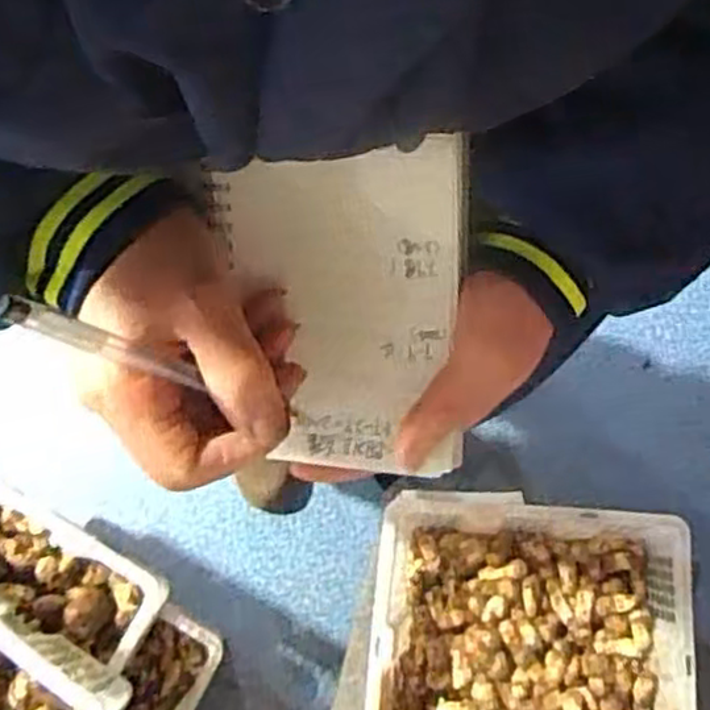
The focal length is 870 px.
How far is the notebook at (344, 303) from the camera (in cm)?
37.1
